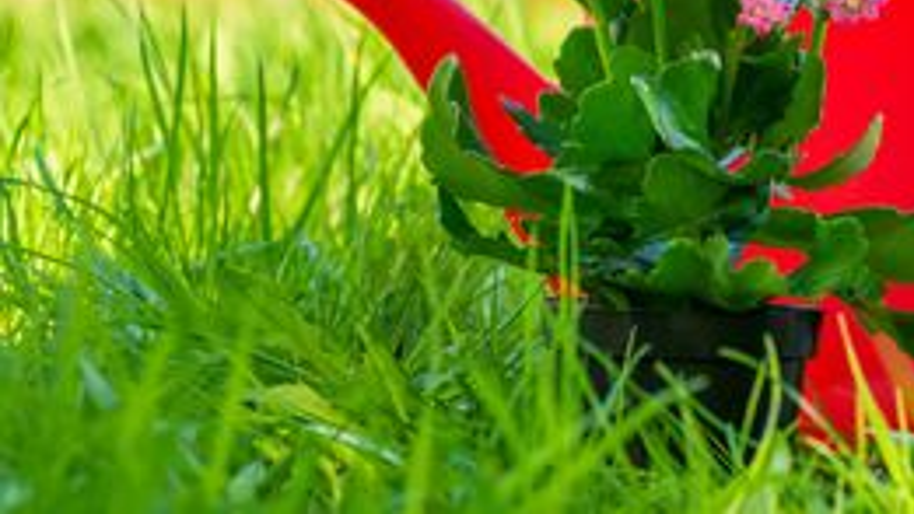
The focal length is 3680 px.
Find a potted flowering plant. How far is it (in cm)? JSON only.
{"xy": [709, 96], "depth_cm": 151.5}
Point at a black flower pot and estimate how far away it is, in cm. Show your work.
Location: (709, 358)
Opposite edges: (583, 340), (803, 368)
Size in the image = sqrt((803 - 583)**2 + (368 - 340)**2) = 222 px
True size ~ 9.4 cm
Depth = focal length * true size / size in the image = 3680 * 9.4 / 222 = 155.8 cm
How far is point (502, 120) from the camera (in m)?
1.72
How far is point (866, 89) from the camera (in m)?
1.77
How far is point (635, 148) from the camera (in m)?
1.53
